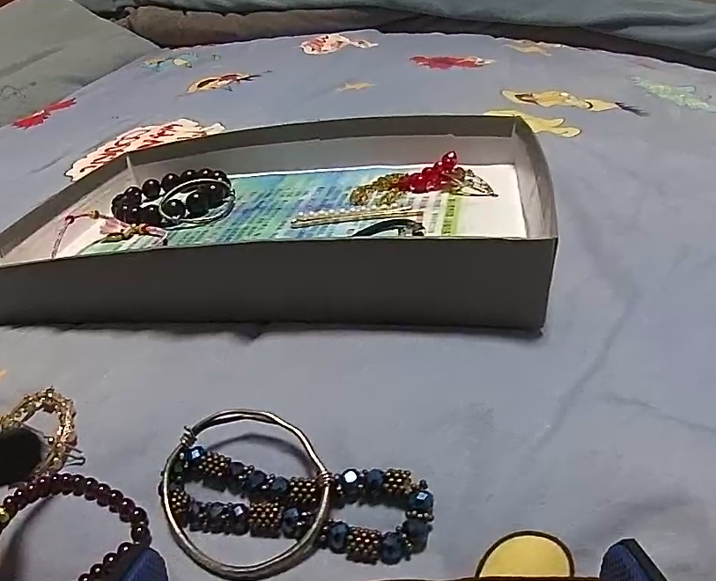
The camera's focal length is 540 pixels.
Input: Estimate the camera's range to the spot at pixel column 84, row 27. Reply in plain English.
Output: 111.2 cm.
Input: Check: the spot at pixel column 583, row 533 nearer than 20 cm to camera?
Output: Yes.
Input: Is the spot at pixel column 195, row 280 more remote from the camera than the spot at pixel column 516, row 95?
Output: No.
